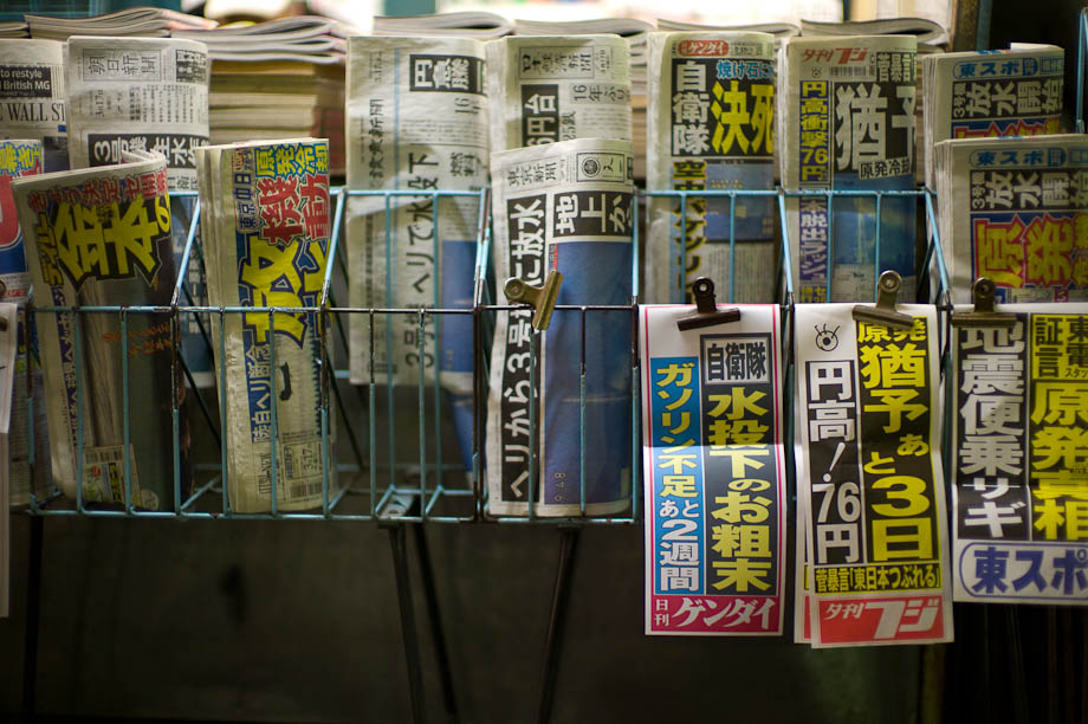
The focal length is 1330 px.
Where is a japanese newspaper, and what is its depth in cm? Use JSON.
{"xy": [593, 270], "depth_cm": 96.1}
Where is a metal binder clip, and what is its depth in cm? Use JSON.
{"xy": [983, 308], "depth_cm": 91.7}
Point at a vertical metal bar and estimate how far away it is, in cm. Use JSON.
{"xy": [581, 420], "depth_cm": 96.1}
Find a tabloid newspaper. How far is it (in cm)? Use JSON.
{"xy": [422, 228], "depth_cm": 104.8}
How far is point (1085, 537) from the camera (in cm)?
90.2
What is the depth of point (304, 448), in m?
0.984
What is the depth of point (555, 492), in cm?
97.5
